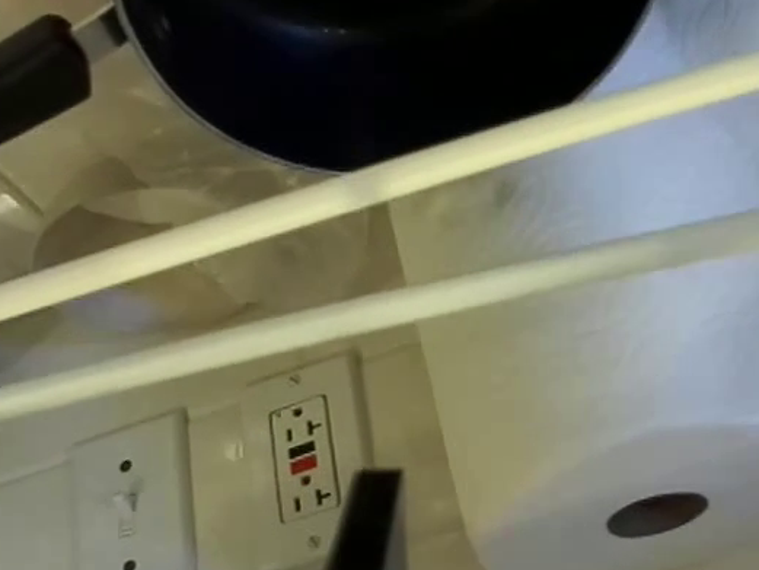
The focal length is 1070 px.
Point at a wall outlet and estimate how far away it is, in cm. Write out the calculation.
Pixel: (306, 424)
Opposite edges: (305, 368), (305, 560)
Size in pixels = 560 − 368 = 192 px
Physical size ≈ 11.0 cm
Distance from the camera = focal length × physical size / size in pixels = 1070 × 11.0 / 192 = 61.3 cm
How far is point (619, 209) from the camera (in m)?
0.415
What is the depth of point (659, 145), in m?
0.431
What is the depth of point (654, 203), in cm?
41.7
